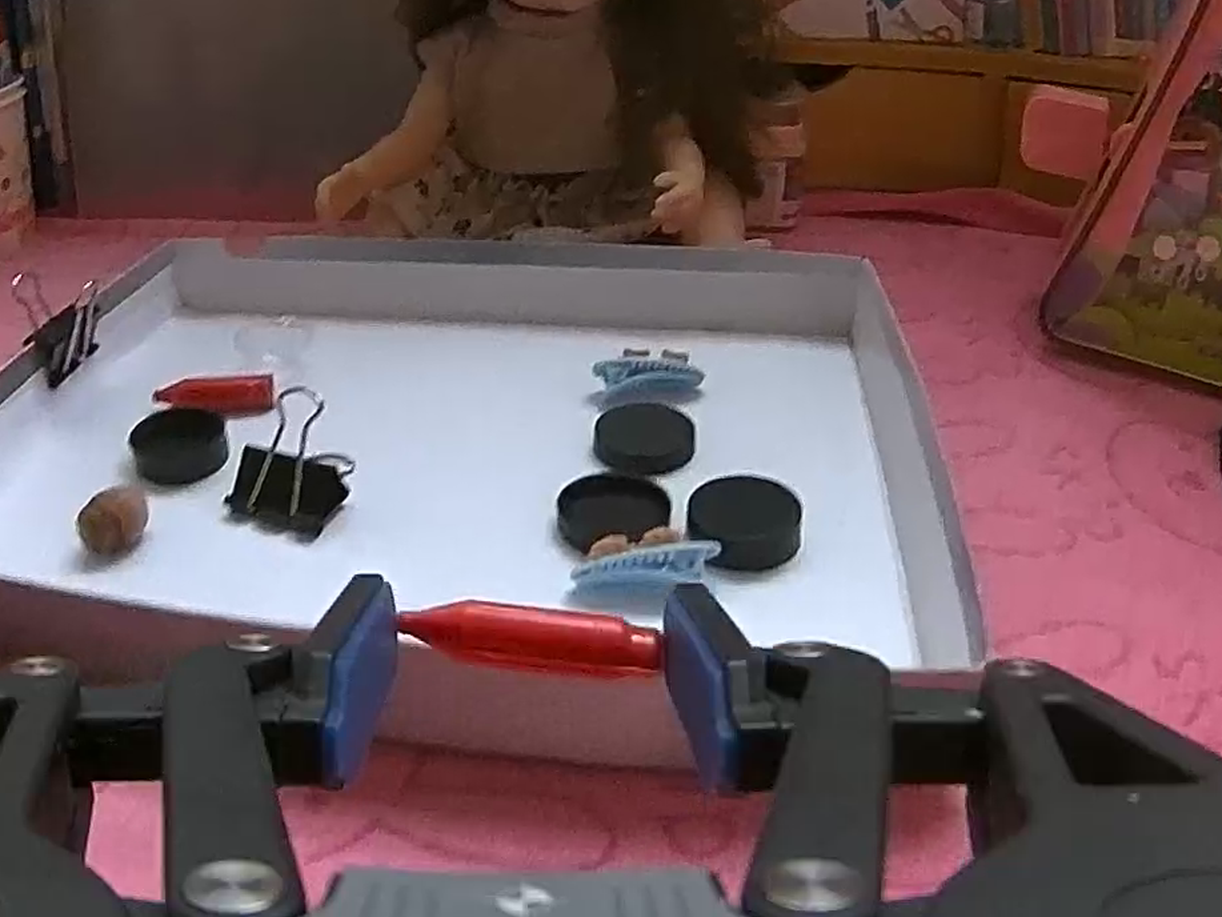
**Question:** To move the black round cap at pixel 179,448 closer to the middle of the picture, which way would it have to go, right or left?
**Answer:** right

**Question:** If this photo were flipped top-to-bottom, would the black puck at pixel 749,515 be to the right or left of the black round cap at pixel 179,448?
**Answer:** right

